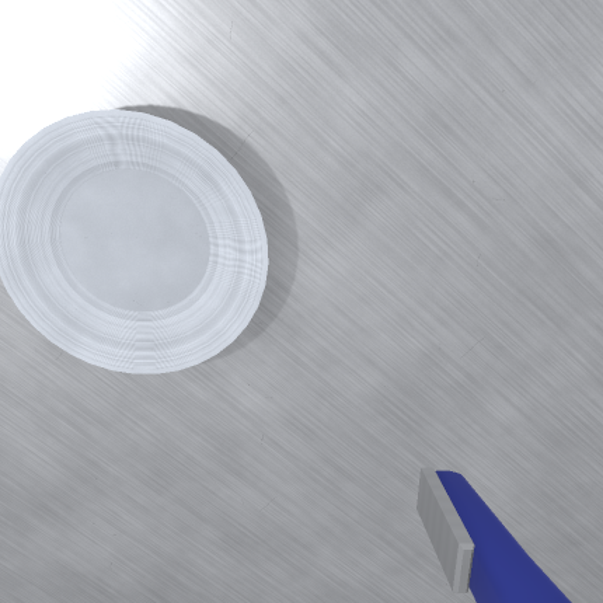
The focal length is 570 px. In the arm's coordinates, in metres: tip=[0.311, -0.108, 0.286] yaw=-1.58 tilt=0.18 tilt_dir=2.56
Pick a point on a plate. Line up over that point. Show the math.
Plate: at (129, 241)
Spot straight below the gripper: (268, 149)
Gap right in the picture ≈ -0.080 m
Gap up in the picture ≈ -0.056 m
Picture right, in the arm's axes = (cos(yaw), sin(yaw)) = (cos(-1.58), sin(-1.58)) = (-0.009, -1.000)
Picture up, in the arm's axes = (-sin(yaw), cos(yaw)) = (1.000, -0.009)
Move = gap right × picture right + gap up × picture up = -0.080 × (-0.009, -1.000) + (-0.056) × (1.000, -0.009) = (-0.055, 0.081) m
New position = tip + move = (0.311, -0.108) + (-0.055, 0.081) = (0.256, -0.027) m
Distance to move = √((-0.055)² + 0.081²) = 0.098 m
Lined up before the move (within 0.02 m)? 0.098 ≥ 0.02, so no
